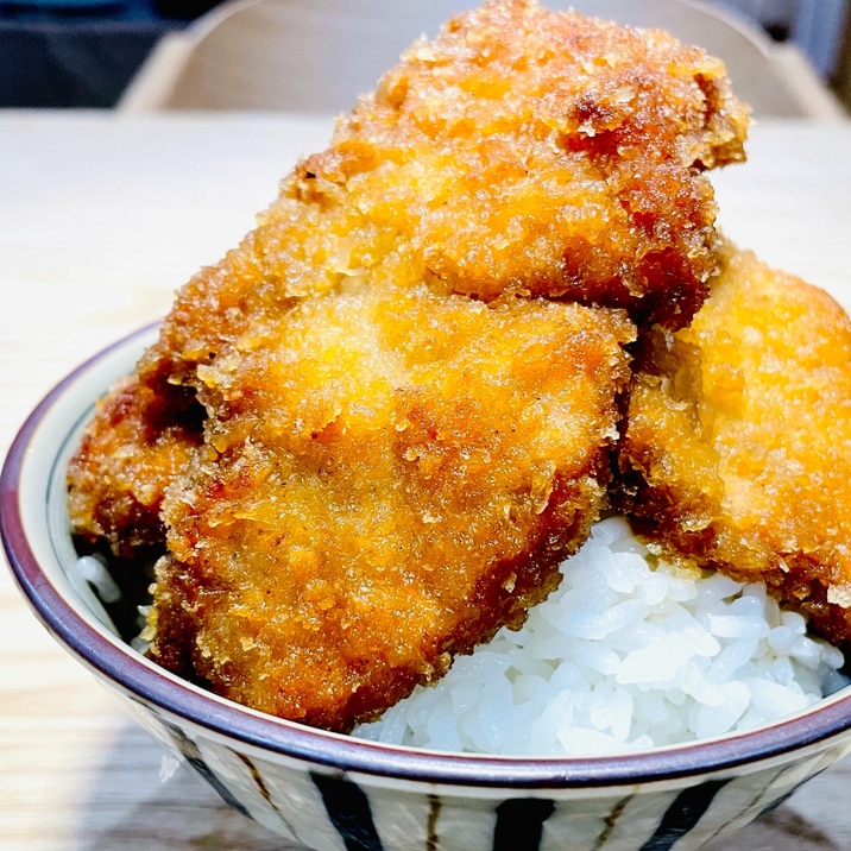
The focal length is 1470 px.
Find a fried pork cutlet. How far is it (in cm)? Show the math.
Location: (383, 495)
Edge pixels: (176, 669), (611, 313)
Size in the image = √((611 - 176)² + (669 - 313)²) = 562 px
True size ≈ 7.5 cm
Depth = focal length × true size / size in the image = 1470 × 7.5 / 562 = 19.6 cm
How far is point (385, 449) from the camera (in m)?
0.197
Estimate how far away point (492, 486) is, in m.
0.194
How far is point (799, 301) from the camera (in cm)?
23.0
